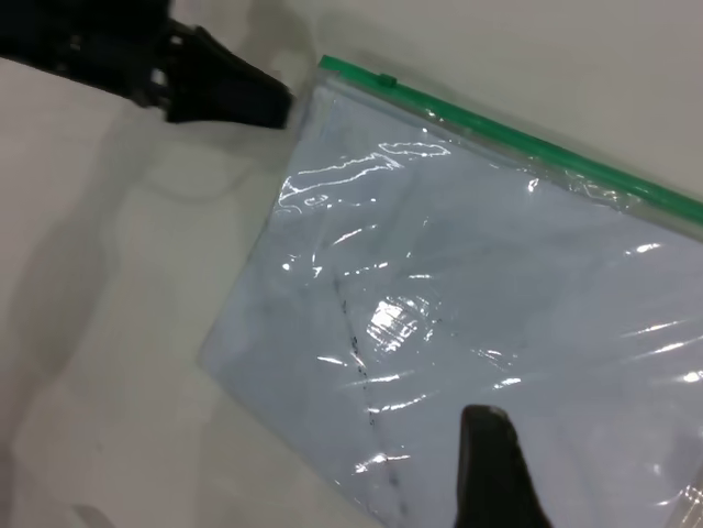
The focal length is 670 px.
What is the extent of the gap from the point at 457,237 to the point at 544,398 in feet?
0.342

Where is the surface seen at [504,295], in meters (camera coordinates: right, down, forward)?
(0.088, 0.014, 0.370)

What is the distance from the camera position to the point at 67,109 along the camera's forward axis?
63.8cm

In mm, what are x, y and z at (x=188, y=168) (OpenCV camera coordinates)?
(-125, -80, 533)

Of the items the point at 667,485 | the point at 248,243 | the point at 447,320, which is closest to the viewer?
the point at 667,485

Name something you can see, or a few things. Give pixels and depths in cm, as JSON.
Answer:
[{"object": "bag", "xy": [494, 276], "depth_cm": 37.5}]

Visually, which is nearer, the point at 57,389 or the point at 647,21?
the point at 647,21

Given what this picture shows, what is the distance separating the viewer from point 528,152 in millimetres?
383

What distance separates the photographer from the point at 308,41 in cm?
49.4

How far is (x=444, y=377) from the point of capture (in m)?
0.377

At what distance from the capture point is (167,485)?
0.468 metres

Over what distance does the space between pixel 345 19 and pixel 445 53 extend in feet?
0.300

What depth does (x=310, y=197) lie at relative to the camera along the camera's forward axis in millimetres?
456

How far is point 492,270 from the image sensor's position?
37.7 cm

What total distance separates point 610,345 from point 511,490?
26.4 cm

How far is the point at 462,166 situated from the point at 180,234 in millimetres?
233

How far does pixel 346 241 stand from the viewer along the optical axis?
435 mm

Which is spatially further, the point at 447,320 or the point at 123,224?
the point at 123,224
